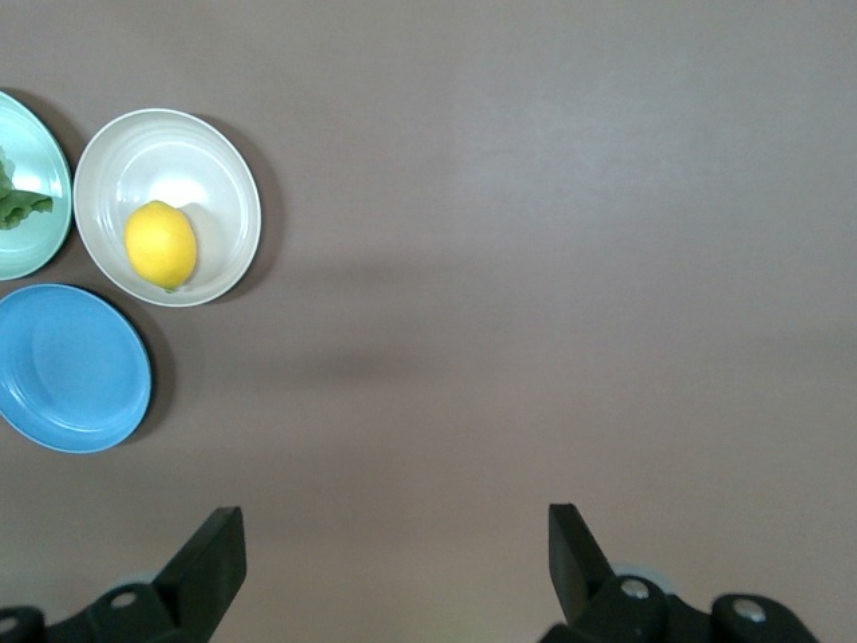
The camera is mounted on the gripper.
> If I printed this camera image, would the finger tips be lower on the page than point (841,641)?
No.
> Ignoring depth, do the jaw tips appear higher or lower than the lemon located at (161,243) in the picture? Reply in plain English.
The jaw tips are lower in the picture.
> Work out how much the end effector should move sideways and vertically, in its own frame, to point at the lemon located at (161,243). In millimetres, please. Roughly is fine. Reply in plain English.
It's 242 millimetres to the left and 98 millimetres up.
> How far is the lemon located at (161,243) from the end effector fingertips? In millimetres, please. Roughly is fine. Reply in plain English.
My estimate: 429 millimetres.
